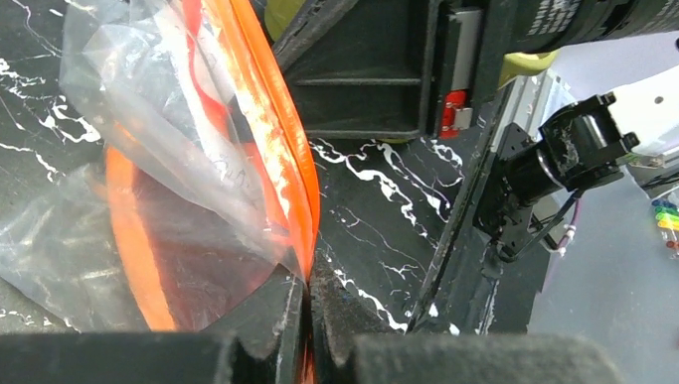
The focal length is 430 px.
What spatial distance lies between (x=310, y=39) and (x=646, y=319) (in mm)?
649

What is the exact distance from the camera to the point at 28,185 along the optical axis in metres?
0.29

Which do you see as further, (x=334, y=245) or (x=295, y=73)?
(x=334, y=245)

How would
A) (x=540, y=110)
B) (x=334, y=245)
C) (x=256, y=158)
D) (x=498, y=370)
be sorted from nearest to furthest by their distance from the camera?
(x=498, y=370) < (x=256, y=158) < (x=334, y=245) < (x=540, y=110)

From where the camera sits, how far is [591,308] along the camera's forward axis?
542mm

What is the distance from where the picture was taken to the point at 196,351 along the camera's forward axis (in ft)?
0.12

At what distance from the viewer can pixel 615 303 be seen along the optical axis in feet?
1.88

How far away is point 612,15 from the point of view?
0.17 meters

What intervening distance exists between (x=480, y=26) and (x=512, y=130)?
493 mm

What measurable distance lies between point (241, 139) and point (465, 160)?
46.2 centimetres

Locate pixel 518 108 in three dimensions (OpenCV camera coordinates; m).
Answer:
(0.263, -0.122, 0.654)

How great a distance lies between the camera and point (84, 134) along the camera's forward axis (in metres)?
0.32

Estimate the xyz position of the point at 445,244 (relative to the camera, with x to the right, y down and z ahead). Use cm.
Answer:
(11.3, 5.7, 46.5)

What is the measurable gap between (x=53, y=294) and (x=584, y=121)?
1.602 feet

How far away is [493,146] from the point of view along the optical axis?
1.906 ft

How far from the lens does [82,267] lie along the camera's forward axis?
11.07 inches

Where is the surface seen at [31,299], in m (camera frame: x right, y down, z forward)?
(-0.198, 0.069, 0.260)

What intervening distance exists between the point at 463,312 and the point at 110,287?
32.6 cm

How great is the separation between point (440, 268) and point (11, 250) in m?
0.37

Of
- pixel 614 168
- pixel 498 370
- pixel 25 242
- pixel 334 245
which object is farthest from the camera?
pixel 614 168

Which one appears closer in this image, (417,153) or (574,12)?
(574,12)

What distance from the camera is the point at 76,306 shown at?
270 millimetres

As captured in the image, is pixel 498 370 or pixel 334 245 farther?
pixel 334 245
